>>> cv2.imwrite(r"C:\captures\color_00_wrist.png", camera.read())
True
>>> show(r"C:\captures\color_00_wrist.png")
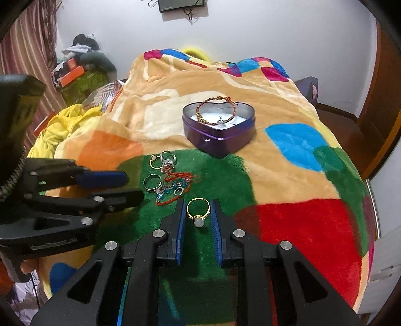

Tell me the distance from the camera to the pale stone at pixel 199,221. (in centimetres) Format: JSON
{"result_cm": 11.8}
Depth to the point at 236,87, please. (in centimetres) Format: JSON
{"result_cm": 29.7}
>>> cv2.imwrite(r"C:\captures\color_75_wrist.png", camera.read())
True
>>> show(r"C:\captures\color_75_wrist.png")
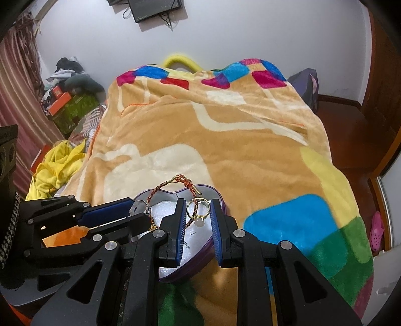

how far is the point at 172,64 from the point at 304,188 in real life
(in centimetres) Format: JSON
{"result_cm": 138.5}
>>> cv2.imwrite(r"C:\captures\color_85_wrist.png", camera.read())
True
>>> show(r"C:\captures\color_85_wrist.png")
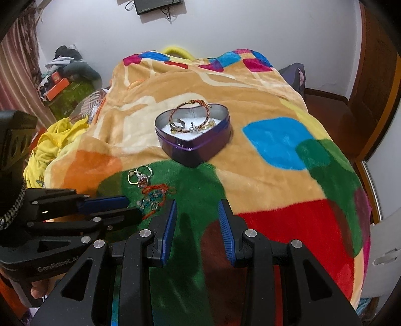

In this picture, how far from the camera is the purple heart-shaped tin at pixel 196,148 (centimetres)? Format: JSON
{"result_cm": 15.8}
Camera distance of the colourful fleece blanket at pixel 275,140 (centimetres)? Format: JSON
{"result_cm": 18.0}
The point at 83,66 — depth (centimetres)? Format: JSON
{"result_cm": 106.2}
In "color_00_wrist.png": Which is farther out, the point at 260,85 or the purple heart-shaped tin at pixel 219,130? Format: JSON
{"result": "point at 260,85"}
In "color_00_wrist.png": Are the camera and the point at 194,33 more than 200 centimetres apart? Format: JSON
{"result": false}
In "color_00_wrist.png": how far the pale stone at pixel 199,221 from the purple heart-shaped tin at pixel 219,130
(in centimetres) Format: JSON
{"result_cm": 9.1}
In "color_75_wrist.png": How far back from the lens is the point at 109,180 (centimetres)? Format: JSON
{"result_cm": 22.9}
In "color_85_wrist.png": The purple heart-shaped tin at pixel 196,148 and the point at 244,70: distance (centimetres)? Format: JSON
{"result_cm": 58.3}
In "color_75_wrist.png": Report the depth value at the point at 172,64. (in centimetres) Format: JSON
{"result_cm": 113.4}
